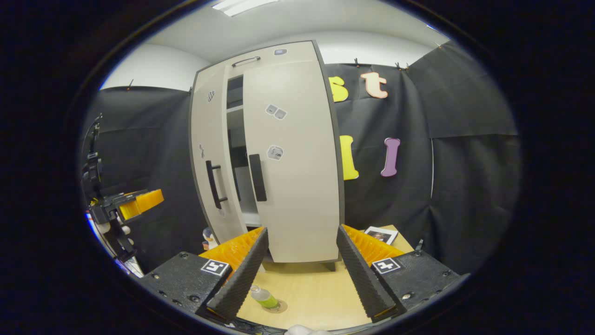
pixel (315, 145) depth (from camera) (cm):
39
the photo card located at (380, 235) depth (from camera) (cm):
60
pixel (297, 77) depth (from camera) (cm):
36
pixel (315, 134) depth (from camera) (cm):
39
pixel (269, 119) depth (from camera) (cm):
39
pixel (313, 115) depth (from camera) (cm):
38
